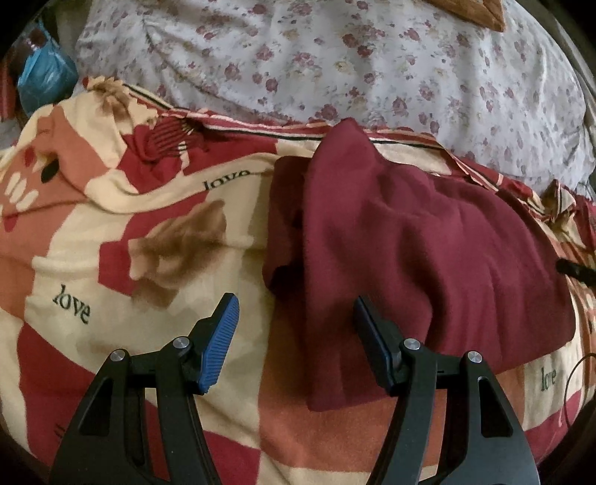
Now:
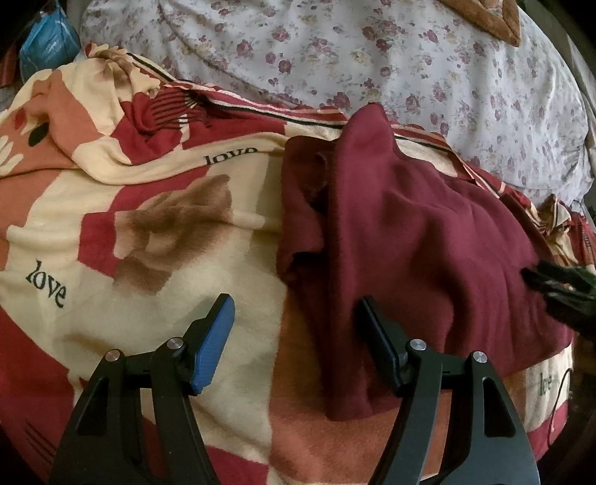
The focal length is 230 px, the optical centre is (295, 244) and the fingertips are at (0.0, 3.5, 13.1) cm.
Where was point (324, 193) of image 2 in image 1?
[301, 211]
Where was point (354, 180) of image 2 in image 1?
[328, 196]
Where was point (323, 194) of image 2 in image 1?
[301, 211]
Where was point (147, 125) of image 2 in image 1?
[150, 155]
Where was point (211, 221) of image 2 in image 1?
[210, 244]
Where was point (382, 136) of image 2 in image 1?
[359, 149]
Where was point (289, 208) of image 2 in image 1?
[273, 227]
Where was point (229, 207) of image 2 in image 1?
[224, 231]
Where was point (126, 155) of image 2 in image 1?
[133, 185]
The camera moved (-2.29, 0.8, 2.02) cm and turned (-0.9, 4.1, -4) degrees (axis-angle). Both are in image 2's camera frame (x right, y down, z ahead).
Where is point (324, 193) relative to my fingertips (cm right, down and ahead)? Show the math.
Same point in image 1: (301, 211)
Lens distortion: small
Without the rotation = (301, 211) rotated by (0.9, -4.1, 4) degrees = (287, 207)
Parallax in x = 287 - 324 = -37 px
Pixels from centre = 287 - 295 = -8 px
Depth = (focal length * move right - pixels from centre * move ahead) / parallax = (230 * (-2.29) - (-8) * 2.02) / (-37) = (-526.7 - (-16.16)) / (-37) = -510.54 / (-37) = 13.8 cm
Right of the camera ~ 1.8 cm
Down from the camera ~ -3.2 cm
Offset = (right, down, depth) - fingertips = (1.8, -3.2, 13.8) - (0.0, 3.5, 13.1) = (1.8, -6.7, 0.7) cm
Is that point where the fingertips would close? no
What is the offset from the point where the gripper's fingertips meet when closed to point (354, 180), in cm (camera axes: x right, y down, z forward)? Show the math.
Same point in image 1: (328, 196)
Lens distortion: small
Without the rotation = (328, 196) rotated by (0.9, -4.1, 4) degrees = (315, 194)
Parallax in x = 315 - 354 = -39 px
Pixels from centre = 315 - 295 = 20 px
Depth = (focal length * move right - pixels from centre * move ahead) / parallax = (230 * (-2.29) - 20 * 2.02) / (-39) = (-526.7 - 40.4) / (-39) = -567.1 / (-39) = 14.5 cm
Right of the camera ~ 3.9 cm
Down from the camera ~ -4.3 cm
Offset = (right, down, depth) - fingertips = (3.9, -4.3, 14.5) - (0.0, 3.5, 13.1) = (3.9, -7.8, 1.4) cm
Is that point where the fingertips would close? no
